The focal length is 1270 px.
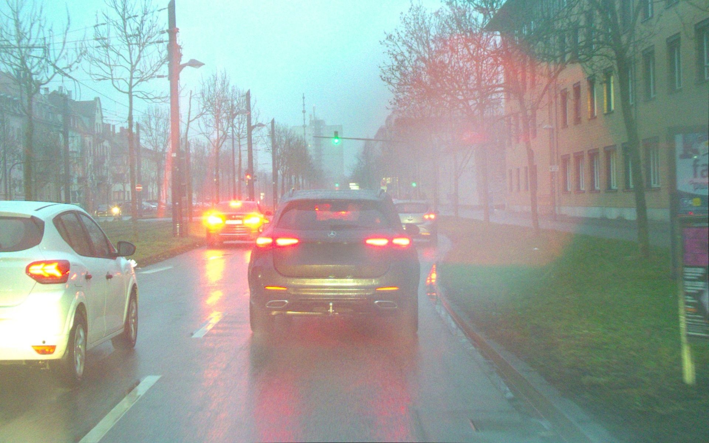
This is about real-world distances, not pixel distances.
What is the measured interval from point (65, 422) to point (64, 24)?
17488mm

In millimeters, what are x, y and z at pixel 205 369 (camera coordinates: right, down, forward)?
(-1465, 1516, 12686)

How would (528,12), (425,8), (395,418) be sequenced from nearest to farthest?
(395,418) → (528,12) → (425,8)

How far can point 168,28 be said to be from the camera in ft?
125

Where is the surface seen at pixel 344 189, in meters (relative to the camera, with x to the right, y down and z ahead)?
(-0.08, -0.28, 12.90)

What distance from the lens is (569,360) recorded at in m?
11.0

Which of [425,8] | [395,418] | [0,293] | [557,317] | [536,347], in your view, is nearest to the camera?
[0,293]

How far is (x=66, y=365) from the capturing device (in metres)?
9.11

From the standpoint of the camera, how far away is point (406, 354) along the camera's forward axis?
1276cm

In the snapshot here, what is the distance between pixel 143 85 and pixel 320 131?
26.0 meters

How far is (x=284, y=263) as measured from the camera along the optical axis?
507 inches

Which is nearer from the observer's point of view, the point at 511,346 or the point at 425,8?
the point at 511,346

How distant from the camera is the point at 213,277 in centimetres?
1286

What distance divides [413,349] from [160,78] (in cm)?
2666

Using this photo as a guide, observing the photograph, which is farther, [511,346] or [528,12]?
[528,12]

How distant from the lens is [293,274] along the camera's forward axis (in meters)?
12.9

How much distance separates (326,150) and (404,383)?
2.48 m

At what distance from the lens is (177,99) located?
38385mm

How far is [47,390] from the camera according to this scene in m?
8.99

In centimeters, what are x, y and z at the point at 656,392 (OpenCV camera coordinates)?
(212, 122, 883)

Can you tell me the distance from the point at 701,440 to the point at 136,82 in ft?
106

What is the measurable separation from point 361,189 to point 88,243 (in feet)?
13.9

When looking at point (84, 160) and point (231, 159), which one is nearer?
point (84, 160)
